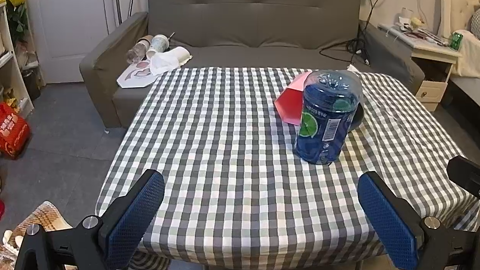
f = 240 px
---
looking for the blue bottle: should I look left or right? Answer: Right.
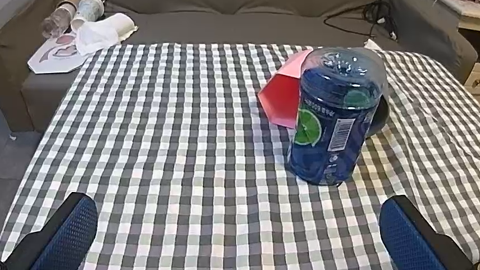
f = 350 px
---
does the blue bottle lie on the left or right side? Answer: Right.
